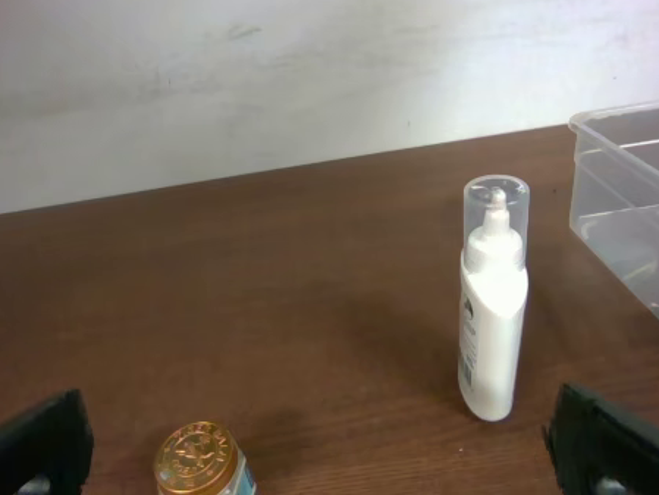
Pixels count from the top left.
Q: What is the depth value of the point at column 116, row 473, in m? Tell me briefly.
A: Around 0.28 m.
Q: Give me the depth of the point at column 66, row 365. (Unit: m) Tell me briefly.
A: Roughly 0.36 m from the viewpoint.
Q: I want to know how far the point at column 9, row 306 is from the camera. (Unit: m) Tell me briefly.
A: About 0.44 m.
